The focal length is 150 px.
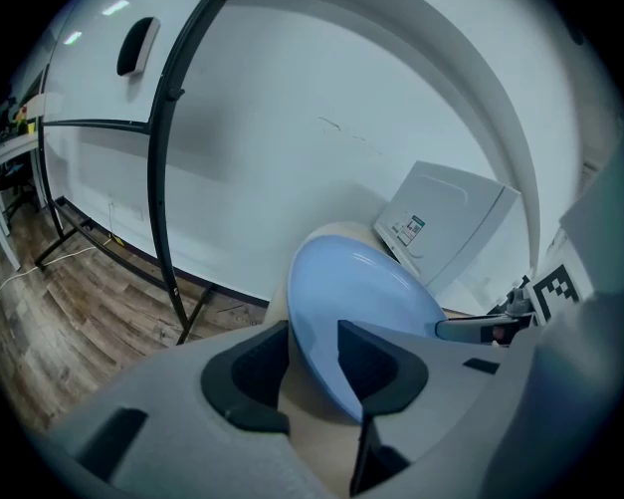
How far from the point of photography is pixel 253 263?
2.157 ft

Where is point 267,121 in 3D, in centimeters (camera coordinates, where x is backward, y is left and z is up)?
(-36.6, 13.8, 39.5)

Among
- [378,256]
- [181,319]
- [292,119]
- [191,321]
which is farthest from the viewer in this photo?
[191,321]

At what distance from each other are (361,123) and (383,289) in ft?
1.608

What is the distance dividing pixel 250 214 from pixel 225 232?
0.145 meters

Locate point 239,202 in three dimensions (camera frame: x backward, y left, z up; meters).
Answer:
(-0.506, 0.267, 0.172)

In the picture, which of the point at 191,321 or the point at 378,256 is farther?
the point at 191,321

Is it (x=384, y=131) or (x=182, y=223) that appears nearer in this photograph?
(x=384, y=131)

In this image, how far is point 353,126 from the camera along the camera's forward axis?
1.245 ft

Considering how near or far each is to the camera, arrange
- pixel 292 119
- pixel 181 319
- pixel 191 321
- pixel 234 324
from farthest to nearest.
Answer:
pixel 234 324 → pixel 191 321 → pixel 181 319 → pixel 292 119

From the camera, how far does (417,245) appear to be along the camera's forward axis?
0.890ft

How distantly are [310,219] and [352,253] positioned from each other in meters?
0.398

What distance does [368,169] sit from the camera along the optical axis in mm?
453

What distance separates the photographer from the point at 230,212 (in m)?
0.525

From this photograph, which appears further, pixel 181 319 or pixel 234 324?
pixel 234 324

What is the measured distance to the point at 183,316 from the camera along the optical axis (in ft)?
1.437

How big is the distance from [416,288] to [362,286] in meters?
0.099

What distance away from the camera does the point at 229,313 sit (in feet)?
2.358

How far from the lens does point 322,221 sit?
21.75 inches

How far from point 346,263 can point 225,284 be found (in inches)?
30.70

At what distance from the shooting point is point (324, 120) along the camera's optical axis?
37.0 centimetres

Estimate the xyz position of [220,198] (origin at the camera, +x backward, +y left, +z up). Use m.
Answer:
(-0.494, 0.342, 0.189)

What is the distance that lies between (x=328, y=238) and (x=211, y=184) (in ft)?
1.774
